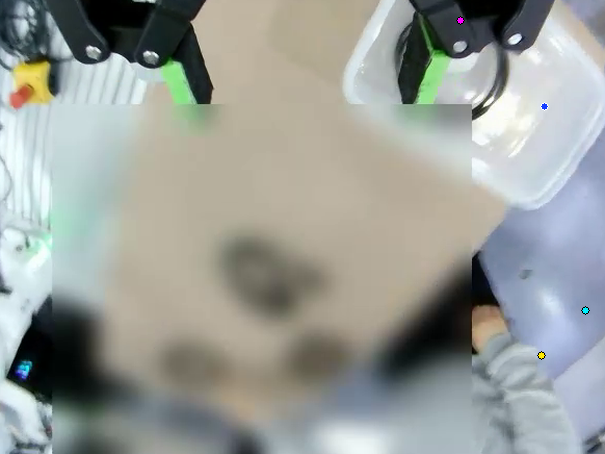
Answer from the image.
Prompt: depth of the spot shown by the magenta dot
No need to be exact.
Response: Depth: 3 in.

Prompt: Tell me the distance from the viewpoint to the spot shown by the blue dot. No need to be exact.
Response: I'd say 18 in.

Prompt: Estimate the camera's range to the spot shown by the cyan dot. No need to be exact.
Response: Somewhere near 82 in.

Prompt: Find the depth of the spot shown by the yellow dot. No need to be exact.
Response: Roughly 93 in.

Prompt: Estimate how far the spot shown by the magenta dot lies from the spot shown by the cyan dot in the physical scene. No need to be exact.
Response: Around 113 in.

